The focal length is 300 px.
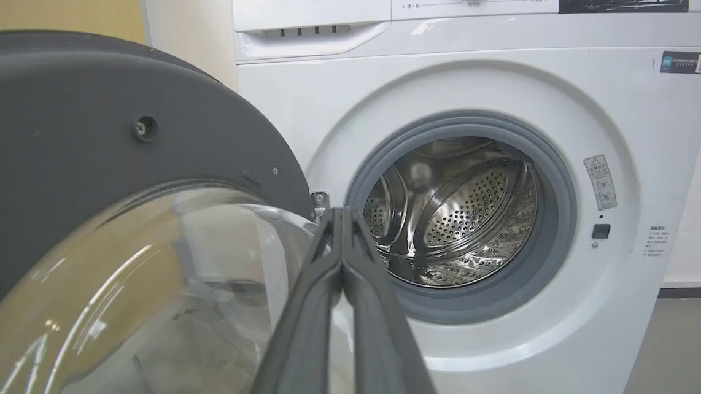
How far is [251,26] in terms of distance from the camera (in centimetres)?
38.2

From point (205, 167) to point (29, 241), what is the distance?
0.108m

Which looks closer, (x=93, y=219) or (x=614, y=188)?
(x=93, y=219)

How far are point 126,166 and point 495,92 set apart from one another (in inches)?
15.72

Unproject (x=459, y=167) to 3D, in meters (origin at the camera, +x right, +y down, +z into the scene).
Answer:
(0.276, -0.075, 0.769)

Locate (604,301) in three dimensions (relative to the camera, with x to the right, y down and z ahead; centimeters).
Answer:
(38.5, 15.8, 44.2)

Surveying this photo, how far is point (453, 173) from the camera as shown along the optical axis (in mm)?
779

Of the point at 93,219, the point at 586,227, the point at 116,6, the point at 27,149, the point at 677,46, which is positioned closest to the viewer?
the point at 27,149

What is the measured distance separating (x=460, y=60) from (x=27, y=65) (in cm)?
38.6

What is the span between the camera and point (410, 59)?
37.5 centimetres

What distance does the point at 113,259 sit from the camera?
163 millimetres

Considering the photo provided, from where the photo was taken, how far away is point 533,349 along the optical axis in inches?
19.09

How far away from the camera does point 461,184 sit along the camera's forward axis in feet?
2.544

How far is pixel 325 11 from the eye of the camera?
36.9cm

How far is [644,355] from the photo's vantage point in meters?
0.764

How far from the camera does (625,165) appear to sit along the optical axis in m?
0.389

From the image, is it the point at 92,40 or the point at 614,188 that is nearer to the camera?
the point at 92,40

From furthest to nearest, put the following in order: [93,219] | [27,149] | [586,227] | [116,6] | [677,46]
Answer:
1. [116,6]
2. [586,227]
3. [677,46]
4. [93,219]
5. [27,149]

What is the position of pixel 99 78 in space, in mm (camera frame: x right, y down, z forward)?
(-129, -61, 149)

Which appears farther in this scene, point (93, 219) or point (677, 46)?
point (677, 46)

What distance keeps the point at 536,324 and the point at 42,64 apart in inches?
24.71

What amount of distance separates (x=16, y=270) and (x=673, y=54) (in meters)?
0.612

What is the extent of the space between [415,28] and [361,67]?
0.260ft
